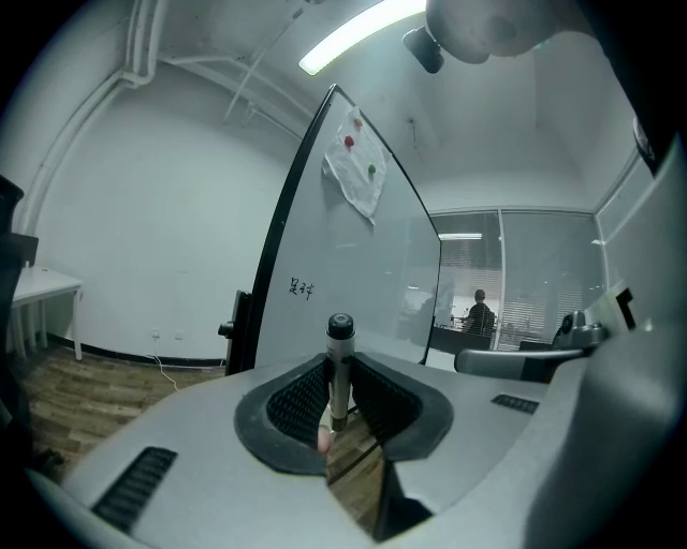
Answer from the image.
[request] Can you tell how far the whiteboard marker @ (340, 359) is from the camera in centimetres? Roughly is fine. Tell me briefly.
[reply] About 9 centimetres from the camera.
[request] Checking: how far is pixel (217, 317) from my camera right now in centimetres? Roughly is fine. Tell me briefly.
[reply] The depth is 152 centimetres.
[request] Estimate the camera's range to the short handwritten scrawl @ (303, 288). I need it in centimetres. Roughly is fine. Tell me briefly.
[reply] Looks like 27 centimetres.
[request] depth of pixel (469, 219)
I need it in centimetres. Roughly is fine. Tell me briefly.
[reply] 152 centimetres, roughly.
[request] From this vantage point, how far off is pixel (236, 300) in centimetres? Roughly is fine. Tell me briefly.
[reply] About 20 centimetres from the camera.
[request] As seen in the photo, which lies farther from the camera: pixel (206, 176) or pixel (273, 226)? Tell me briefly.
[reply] Probably pixel (206, 176).
